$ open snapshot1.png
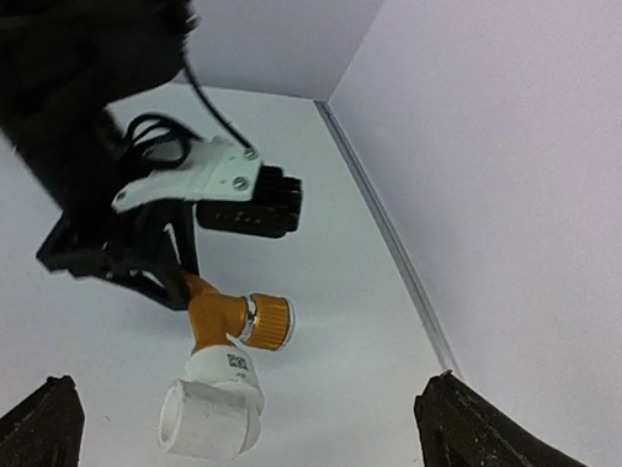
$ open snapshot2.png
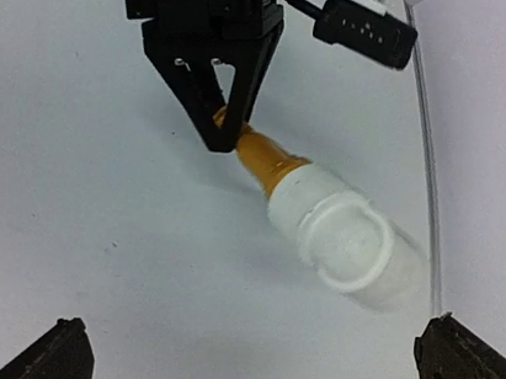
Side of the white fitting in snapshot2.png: right.
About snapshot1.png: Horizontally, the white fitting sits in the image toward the left.
